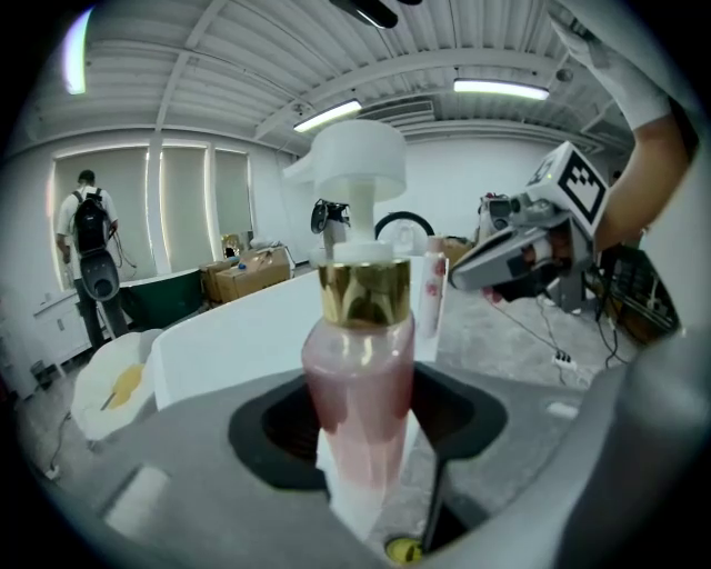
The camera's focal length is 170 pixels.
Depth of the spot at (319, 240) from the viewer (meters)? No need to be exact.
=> 4.23 m.
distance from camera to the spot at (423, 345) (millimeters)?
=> 330 mm.
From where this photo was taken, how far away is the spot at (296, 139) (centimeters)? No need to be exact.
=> 266 cm.
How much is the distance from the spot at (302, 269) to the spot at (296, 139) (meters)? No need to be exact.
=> 2.75 m.
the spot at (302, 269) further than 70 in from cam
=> Yes.
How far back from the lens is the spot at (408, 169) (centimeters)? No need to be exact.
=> 268 cm.
